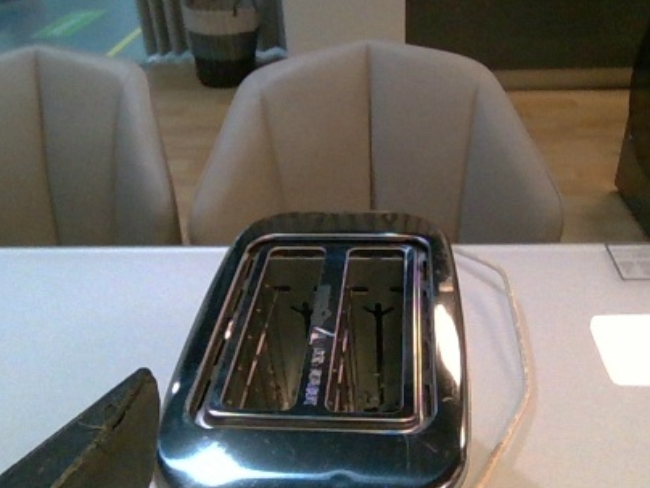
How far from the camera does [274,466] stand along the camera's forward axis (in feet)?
0.91

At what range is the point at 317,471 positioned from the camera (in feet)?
0.90

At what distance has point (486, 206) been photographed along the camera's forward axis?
0.88 m

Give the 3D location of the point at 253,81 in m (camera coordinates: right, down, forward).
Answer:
(-0.098, -0.226, 0.903)

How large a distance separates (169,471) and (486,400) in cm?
34.1

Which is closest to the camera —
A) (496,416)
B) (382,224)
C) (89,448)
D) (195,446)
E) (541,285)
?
(89,448)

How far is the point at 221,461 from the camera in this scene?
11.14 inches

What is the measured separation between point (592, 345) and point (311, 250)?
0.34 metres

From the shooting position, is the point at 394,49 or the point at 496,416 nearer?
the point at 496,416

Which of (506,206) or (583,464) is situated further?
(506,206)

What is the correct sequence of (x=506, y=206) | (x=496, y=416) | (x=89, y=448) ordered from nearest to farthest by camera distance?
(x=89, y=448), (x=496, y=416), (x=506, y=206)

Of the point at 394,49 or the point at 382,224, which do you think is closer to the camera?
the point at 382,224

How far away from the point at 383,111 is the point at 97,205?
44.7cm

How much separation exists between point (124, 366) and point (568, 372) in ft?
1.38

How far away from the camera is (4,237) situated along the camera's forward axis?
1.02 meters

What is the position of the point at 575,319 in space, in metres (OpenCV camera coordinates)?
(0.256, 0.077, 0.638)

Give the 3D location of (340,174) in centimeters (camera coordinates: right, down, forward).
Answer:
(2.3, -10.0, 93.3)

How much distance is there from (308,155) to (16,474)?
85.2cm

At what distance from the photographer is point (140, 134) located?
2.994ft

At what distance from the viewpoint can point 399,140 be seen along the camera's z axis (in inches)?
36.46

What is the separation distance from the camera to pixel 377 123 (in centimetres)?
93.3

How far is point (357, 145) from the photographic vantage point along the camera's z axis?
0.94 meters

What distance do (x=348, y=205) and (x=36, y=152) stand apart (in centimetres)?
47.9
